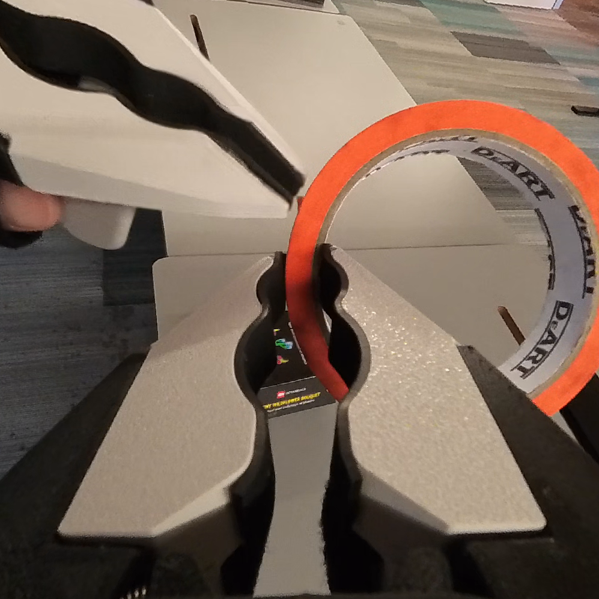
- So how far away from us is the spot at pixel (303, 44) in this picture?
- Roughly 153.6 cm.
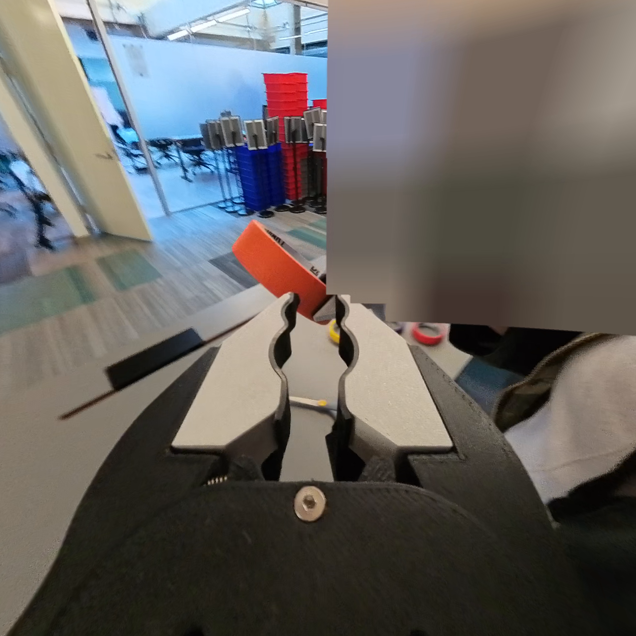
- So how far away from us is the spot at pixel (304, 286) in this picture?
- Roughly 16.9 cm.
